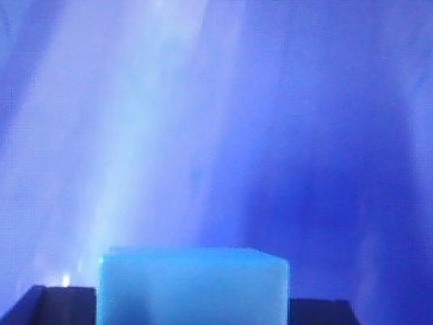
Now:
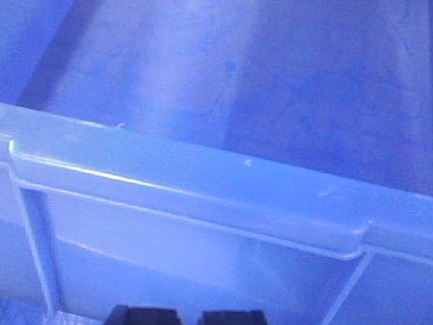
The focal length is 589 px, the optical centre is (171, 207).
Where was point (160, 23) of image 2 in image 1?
[108, 108]
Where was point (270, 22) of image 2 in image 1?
[248, 97]
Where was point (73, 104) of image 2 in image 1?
out of view
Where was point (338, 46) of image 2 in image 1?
[334, 130]
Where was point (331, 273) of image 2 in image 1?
out of view
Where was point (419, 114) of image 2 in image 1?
out of view
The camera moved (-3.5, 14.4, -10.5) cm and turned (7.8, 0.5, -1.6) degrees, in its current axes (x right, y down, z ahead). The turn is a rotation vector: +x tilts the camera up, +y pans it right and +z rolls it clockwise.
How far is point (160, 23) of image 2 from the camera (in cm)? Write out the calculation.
In image 1: (108, 108)
Lens distortion: small
Without the rotation = (108, 108) rotated by (-7.8, -0.5, 1.6) degrees = (105, 187)
Shift in y = 187 − 23 = 164 px
Pixels from centre = 187 − 207 = -20 px
Depth = (focal length × move down − pixels from centre × move ahead) ÷ shift = (589 × 14.4 − (-20) × (-10.5)) ÷ 164 = (8481.6 − 210) ÷ 164 = 8271.6 ÷ 164 = 50.4 cm
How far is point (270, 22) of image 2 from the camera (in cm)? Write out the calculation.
In image 1: (248, 97)
Lens distortion: small
Without the rotation = (248, 97) rotated by (-7.8, -0.5, 1.6) degrees = (243, 181)
Shift in y = 181 − 22 = 159 px
Pixels from centre = 181 − 207 = -26 px
Depth = (focal length × move down − pixels from centre × move ahead) ÷ shift = (589 × 14.4 − (-26) × (-10.5)) ÷ 159 = (8481.6 − 273) ÷ 159 = 8208.6 ÷ 159 = 51.6 cm
